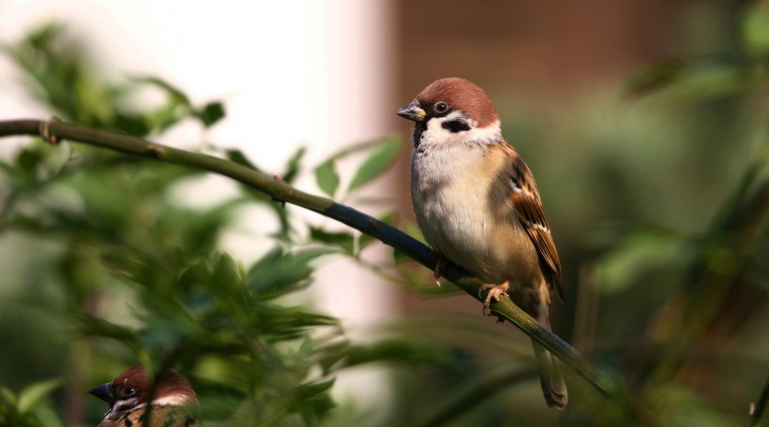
For the perched sparrow seen at (x=482, y=207) and the green leaf seen at (x=376, y=163), whose distance to the camera is larger?
perched sparrow

Which one's nearer, the point at (x=162, y=285) or the point at (x=546, y=257)?
point at (x=162, y=285)

Tell me how far into the scene the point at (x=634, y=234) sits, measured from the camera. (in centimeters) Just the number.
60.4

Looking at this photo, what's the depth of the point at (x=437, y=154) in centimeters? Just the number.
67.1

Find the real distance, not the image one, between the perched sparrow seen at (x=482, y=207) and the green leaf seen at (x=376, y=163). (in centimeters) Just the number.
12.1

How far do you reckon the point at (x=546, y=257) is from the point at (x=634, y=234) in centimeters? Just the number.
10.5

